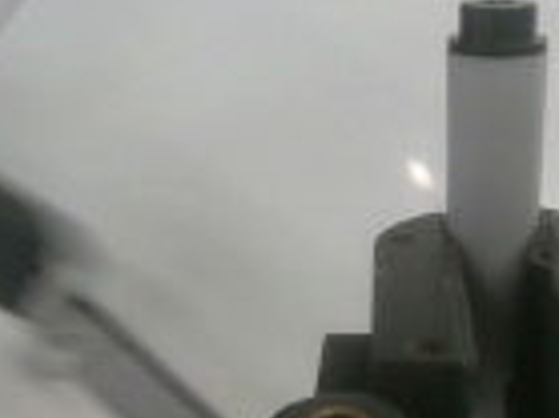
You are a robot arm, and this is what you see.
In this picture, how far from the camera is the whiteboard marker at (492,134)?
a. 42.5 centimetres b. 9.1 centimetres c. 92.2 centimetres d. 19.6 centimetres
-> b
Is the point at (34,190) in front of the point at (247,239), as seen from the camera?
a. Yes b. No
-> b
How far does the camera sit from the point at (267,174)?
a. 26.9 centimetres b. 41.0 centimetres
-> a
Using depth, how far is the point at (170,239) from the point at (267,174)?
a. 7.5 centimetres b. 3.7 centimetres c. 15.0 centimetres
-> b
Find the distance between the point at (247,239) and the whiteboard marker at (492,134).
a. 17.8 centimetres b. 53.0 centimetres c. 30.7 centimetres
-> a
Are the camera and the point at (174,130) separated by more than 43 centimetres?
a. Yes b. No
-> b
